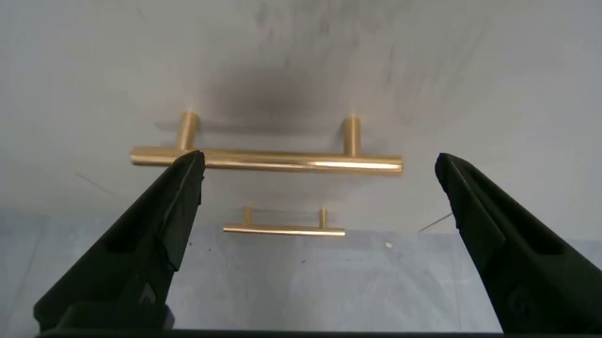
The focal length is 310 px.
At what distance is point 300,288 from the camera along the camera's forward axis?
0.548 m

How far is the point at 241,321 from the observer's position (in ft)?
1.724

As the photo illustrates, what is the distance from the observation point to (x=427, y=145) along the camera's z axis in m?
0.197

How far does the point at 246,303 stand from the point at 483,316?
0.413m

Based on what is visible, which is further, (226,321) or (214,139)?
(226,321)

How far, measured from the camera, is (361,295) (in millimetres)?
543

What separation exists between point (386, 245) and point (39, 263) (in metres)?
0.650

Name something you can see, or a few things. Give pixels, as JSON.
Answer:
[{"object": "bottom drawer handle", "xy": [282, 228]}]

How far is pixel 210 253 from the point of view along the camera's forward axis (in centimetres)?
57.1

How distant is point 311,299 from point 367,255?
0.129 meters

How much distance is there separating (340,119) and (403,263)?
0.473 meters

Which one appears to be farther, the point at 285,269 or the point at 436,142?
the point at 285,269

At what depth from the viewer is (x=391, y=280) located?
554 mm

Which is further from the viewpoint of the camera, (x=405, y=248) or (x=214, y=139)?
(x=405, y=248)

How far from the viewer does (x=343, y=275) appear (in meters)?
0.557

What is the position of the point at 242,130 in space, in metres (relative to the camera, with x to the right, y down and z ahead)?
(-0.035, -0.024, 0.185)

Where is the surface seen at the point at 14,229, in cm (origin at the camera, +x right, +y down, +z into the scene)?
(-55.9, 11.8, 59.8)

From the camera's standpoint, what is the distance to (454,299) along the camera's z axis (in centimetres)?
54.0
